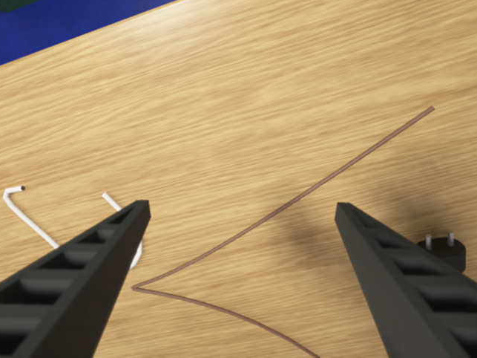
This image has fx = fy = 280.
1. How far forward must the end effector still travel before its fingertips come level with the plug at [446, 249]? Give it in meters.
~0.12 m
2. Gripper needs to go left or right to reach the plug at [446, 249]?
right
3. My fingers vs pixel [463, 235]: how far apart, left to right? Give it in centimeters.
21 cm to the right
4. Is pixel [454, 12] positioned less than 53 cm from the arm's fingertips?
yes
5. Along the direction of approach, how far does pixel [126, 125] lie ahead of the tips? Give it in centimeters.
~14 cm
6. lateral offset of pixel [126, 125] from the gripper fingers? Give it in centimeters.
10 cm to the left
